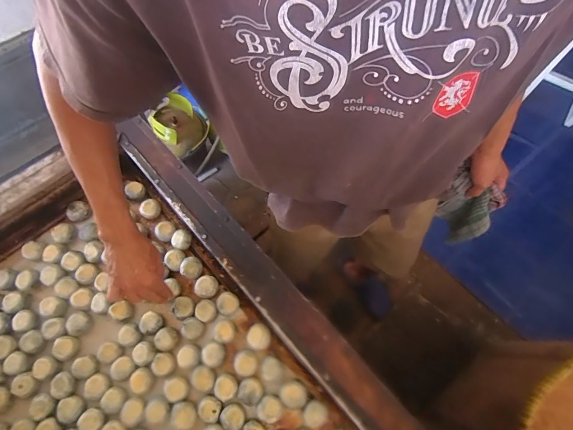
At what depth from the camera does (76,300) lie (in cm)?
58.5

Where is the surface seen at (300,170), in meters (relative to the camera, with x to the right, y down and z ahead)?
(0.016, -0.051, 0.377)

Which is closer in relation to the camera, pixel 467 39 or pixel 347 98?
pixel 467 39

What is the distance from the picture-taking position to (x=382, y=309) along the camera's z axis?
137.6 centimetres

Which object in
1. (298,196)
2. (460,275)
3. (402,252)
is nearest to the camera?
(298,196)

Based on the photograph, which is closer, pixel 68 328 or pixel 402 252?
pixel 68 328

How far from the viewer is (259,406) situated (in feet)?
1.660

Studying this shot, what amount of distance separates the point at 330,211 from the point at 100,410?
49.2 cm

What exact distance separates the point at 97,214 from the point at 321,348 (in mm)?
392

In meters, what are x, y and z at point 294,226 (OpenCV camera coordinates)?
(0.014, 0.019, 0.538)

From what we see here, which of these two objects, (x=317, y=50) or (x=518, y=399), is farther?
(x=518, y=399)

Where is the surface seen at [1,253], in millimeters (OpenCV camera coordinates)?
(-572, 78, 639)

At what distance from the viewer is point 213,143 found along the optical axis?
1.486m

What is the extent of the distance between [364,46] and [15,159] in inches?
41.52

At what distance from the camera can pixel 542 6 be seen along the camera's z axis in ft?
0.707

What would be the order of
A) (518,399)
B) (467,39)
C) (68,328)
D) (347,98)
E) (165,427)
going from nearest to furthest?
1. (467,39)
2. (347,98)
3. (165,427)
4. (68,328)
5. (518,399)

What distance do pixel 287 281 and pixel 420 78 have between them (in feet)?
1.189

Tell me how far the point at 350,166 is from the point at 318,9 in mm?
169

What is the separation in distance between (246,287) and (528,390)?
89.4cm

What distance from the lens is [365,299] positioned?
1410 mm

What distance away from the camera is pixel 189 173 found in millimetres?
630

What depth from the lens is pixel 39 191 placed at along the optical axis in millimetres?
611

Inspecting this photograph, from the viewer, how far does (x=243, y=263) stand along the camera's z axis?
54.8 cm
